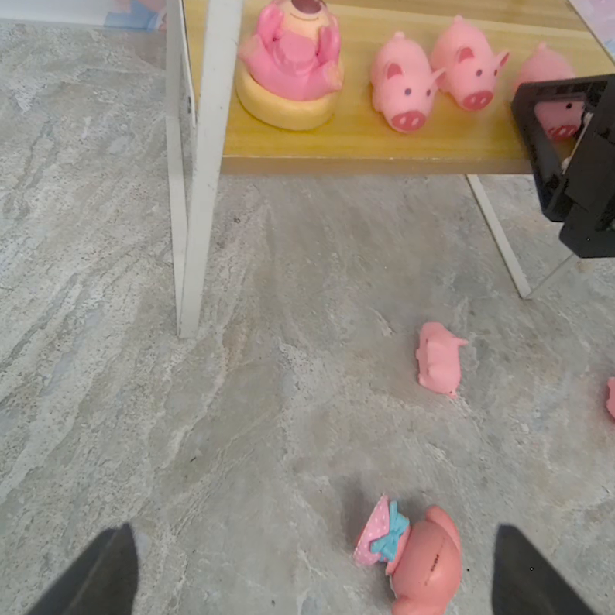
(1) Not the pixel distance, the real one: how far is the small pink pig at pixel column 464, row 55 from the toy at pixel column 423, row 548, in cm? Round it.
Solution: approximately 25 cm
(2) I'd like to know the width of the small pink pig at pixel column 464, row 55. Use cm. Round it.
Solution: approximately 4 cm
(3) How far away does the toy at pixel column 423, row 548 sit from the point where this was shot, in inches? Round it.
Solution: approximately 11 in
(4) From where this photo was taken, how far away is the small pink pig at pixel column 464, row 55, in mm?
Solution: approximately 270 mm
